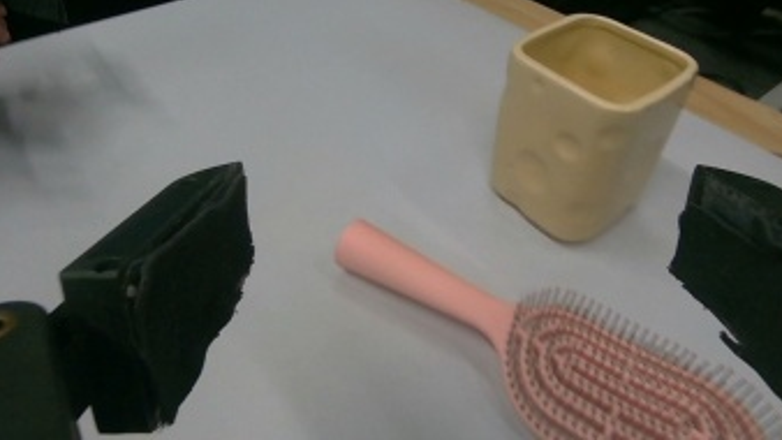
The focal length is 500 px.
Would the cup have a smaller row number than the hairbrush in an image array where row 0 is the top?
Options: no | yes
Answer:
yes
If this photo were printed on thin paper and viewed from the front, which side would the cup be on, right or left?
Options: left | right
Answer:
right
